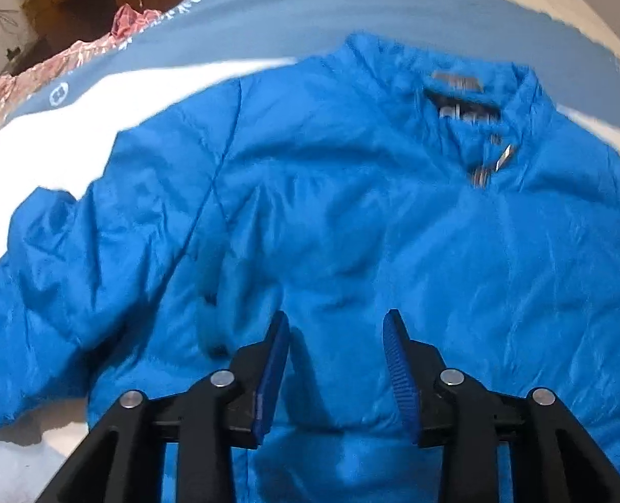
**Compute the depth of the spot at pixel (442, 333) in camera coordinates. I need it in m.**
Roughly 0.134 metres.

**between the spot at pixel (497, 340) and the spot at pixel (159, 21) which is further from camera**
The spot at pixel (159, 21).

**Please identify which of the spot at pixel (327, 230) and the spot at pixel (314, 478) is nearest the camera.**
The spot at pixel (314, 478).

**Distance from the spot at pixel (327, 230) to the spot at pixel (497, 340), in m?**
Roughly 0.103 metres.

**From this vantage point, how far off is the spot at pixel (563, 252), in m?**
Roughly 0.146 metres.

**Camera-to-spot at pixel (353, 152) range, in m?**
Roughly 0.178 metres.

